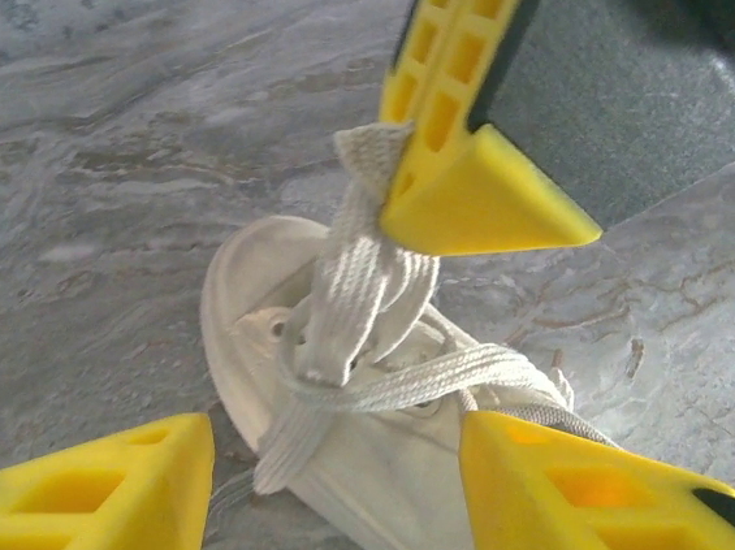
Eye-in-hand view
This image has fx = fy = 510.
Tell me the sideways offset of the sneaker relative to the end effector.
Something like 1.4 centimeters right.
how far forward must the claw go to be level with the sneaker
Approximately 5.7 centimeters.
